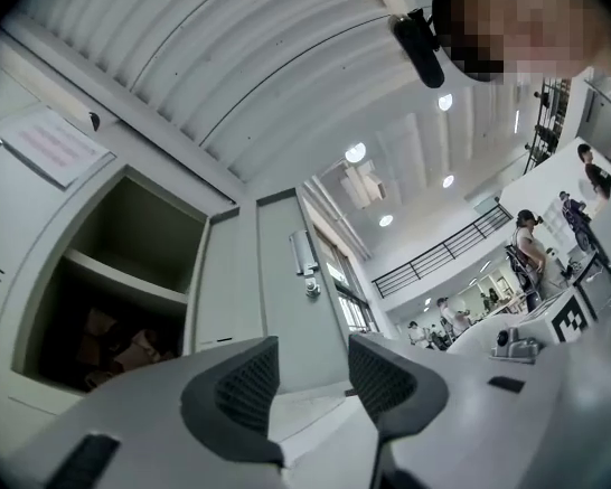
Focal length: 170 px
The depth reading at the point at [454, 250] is 4.49m.
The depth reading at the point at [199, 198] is 1.06m.
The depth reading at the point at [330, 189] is 4.40m.
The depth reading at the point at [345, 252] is 5.81m.
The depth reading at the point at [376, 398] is 0.06m.
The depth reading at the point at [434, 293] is 4.71m.
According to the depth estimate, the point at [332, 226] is 4.99m from the camera.
